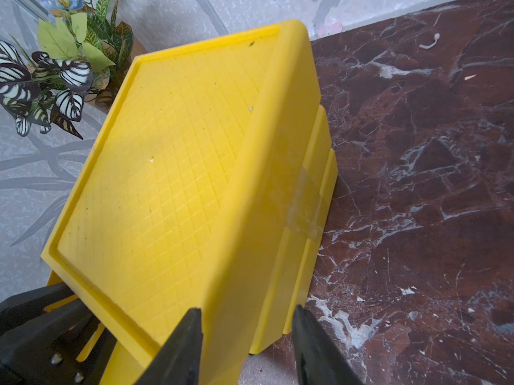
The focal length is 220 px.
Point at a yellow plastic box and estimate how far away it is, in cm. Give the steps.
Location: (192, 219)
Edges: (134, 357), (295, 21)
Apparent span = √((295 − 134)² + (357 − 21)²) = 373 px
Real span ≈ 20.0 cm
Distance = focal length × real span ÷ apparent span = 220 × 20.0 ÷ 373 = 11.8 cm
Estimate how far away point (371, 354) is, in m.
0.241
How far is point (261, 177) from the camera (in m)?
0.118
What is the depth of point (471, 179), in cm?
24.8
